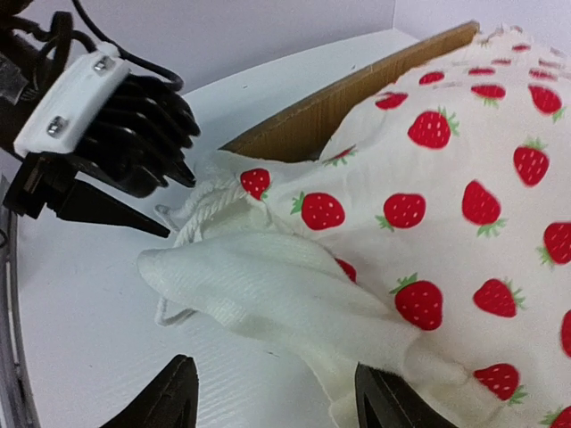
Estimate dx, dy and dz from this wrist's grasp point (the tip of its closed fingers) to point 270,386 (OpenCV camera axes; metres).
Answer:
(-0.005, 0.064, 0.092)

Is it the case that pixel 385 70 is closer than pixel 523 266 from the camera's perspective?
No

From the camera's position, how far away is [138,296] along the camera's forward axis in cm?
23.1

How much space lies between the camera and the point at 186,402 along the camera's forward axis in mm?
88

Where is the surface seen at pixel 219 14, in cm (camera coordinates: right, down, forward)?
(-8.3, -27.6, 35.7)

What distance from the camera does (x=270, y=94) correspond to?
15.02 inches

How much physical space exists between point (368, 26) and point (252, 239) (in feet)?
1.867

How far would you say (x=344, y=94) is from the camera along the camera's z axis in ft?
0.633

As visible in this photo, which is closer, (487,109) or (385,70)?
(487,109)

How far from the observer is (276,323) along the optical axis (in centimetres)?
9.9

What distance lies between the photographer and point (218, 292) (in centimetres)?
10.6

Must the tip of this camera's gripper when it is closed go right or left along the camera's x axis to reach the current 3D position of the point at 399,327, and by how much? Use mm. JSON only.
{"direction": "right", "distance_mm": 37}

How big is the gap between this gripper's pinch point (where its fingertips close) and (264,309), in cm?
2.2

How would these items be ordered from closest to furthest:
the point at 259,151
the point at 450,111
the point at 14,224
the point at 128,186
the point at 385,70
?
the point at 128,186
the point at 450,111
the point at 259,151
the point at 385,70
the point at 14,224

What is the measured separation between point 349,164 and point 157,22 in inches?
14.03

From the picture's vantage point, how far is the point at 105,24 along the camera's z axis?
0.926ft

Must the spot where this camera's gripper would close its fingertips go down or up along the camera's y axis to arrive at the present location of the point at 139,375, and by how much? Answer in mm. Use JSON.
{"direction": "down", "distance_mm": 69}

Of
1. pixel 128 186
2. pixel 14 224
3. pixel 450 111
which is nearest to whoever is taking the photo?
pixel 128 186

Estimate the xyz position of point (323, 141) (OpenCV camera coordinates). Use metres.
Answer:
(0.029, -0.049, 0.199)

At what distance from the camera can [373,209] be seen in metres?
0.113

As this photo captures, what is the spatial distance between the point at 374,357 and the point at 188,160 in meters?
0.286

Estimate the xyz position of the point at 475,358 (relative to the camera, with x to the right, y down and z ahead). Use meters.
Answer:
(0.066, 0.048, 0.081)

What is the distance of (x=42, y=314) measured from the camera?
22.3 cm

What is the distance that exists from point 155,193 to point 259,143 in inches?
6.48

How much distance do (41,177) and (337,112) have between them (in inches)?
7.40

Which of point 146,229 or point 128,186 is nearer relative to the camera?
point 128,186

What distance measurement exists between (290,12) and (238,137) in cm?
36.8
